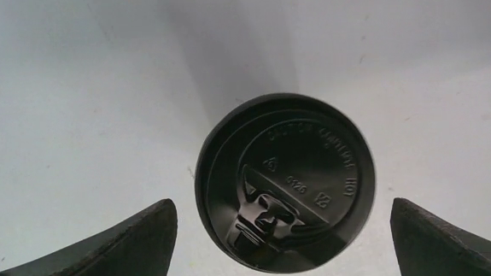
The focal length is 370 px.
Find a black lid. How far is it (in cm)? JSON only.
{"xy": [286, 174], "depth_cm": 16.9}
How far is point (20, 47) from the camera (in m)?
0.246
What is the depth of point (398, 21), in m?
0.282
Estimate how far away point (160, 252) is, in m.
0.132
